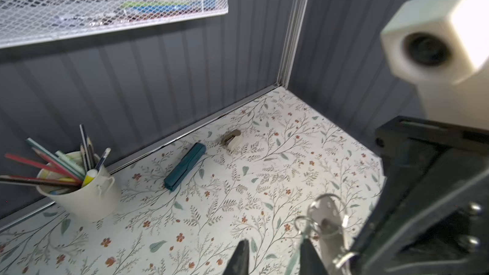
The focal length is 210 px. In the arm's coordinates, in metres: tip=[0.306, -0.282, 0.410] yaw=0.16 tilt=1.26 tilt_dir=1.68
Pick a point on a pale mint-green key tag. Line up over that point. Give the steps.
Pale mint-green key tag: pixel (288, 273)
Where the gripper would land: below the image
Error right in the image ≈ 0.092 m
Error up in the image ≈ 0.083 m
Image right, in the arm's axes = (cos(yaw), sin(yaw)) = (cos(0.16), sin(0.16)) = (0.987, 0.159)
Image up, in the arm's axes = (-sin(yaw), cos(yaw)) = (-0.159, 0.987)
Move = error right × image right + error up × image up = 0.092 × (0.987, 0.159) + 0.083 × (-0.159, 0.987) = (0.078, 0.097) m
New position = tip + move = (0.306, -0.282) + (0.078, 0.097) = (0.384, -0.185) m
Distance to move = √(0.078² + 0.097²) = 0.124 m
Already lined up (within 0.02 m)? 0.124 ≥ 0.02, so no
